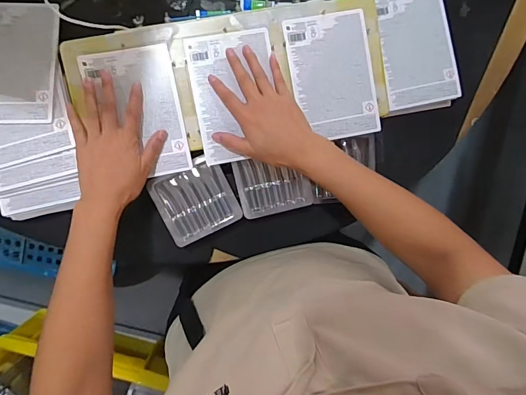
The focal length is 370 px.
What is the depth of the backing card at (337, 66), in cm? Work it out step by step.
Opposite edges: (321, 14), (341, 138)
True size ≈ 17.5 cm
Apparent size = √((341 − 321)² + (138 − 14)²) = 126 px
Depth = focal length × true size / apparent size = 370 × 17.5 / 126 = 51.4 cm
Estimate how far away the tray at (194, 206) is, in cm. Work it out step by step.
Opposite edges: (160, 217), (228, 183)
True size ≈ 10.7 cm
Apparent size = √((228 − 160)² + (217 − 183)²) = 76 px
Depth = focal length × true size / apparent size = 370 × 10.7 / 76 = 52.1 cm
